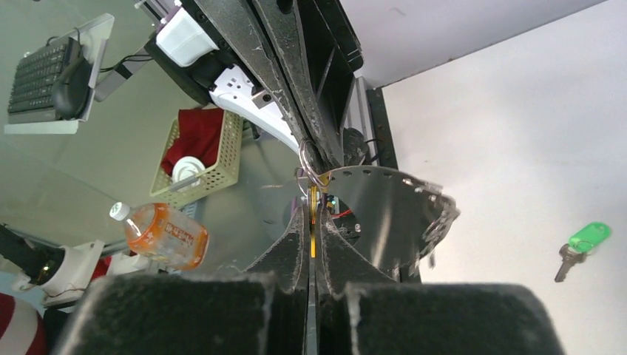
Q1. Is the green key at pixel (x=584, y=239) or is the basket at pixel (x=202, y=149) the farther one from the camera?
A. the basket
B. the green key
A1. A

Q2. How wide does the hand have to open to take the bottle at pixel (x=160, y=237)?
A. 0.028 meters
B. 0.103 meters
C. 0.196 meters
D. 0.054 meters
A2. B

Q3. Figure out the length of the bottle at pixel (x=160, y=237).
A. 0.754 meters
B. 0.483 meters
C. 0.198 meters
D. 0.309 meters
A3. C

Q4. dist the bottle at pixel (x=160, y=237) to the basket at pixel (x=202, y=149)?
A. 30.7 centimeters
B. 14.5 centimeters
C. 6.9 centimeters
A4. A

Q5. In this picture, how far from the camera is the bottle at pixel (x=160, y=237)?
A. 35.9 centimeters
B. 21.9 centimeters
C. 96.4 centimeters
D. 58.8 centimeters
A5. D

